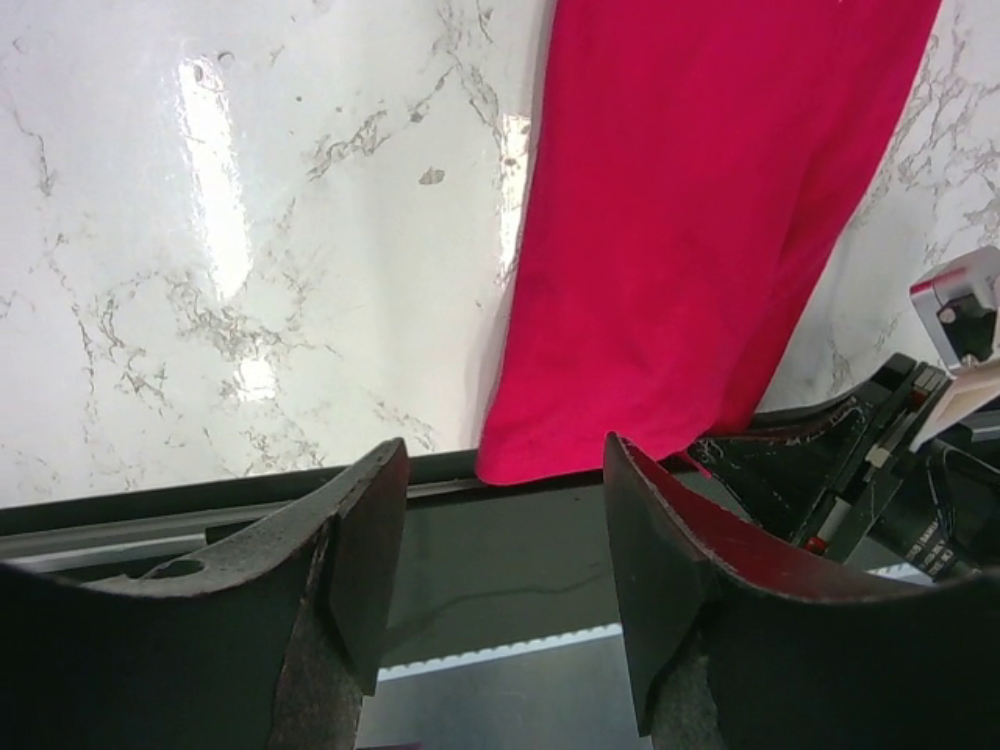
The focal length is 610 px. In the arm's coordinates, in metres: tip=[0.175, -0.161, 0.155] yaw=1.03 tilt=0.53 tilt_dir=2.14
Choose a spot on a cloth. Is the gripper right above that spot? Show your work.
Cloth: pixel (716, 132)
Where the gripper would land: (423, 294)
Offset right in the picture ≈ 0.134 m
Offset up in the picture ≈ 0.069 m
Picture right, in the arm's axes = (cos(yaw), sin(yaw)) = (cos(1.03), sin(1.03)) = (0.515, 0.857)
Picture up, in the arm's axes = (-sin(yaw), cos(yaw)) = (-0.857, 0.515)
Move = offset right × picture right + offset up × picture up = 0.134 × (0.515, 0.857) + 0.069 × (-0.857, 0.515) = (0.010, 0.150) m
Goal = tip + move = (0.175, -0.161) + (0.010, 0.150) = (0.185, -0.011) m
Length of the move = √(0.010² + 0.150²) = 0.150 m
Lined up (within 0.02 m)? 0.150 ≥ 0.02, so no
